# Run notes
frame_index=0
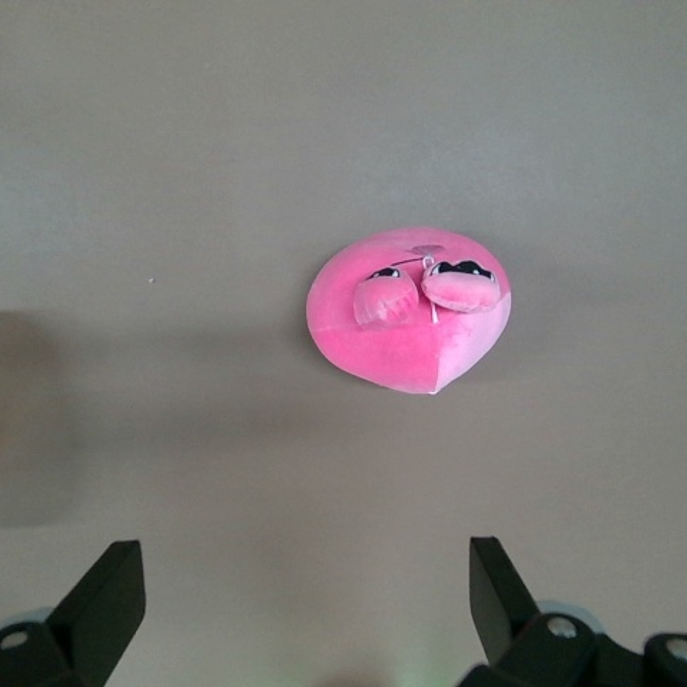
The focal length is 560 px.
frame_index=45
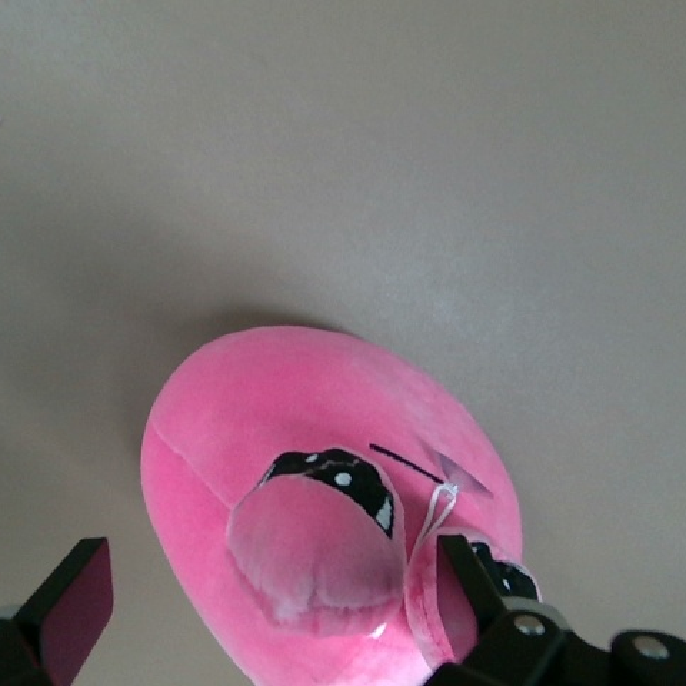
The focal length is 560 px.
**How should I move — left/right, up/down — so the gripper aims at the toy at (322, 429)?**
Right: 17 millimeters / up: 10 millimeters.

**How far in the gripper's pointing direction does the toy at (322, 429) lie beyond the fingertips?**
Around 94 millimeters.

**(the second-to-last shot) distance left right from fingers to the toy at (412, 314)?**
Right: 67 millimeters.

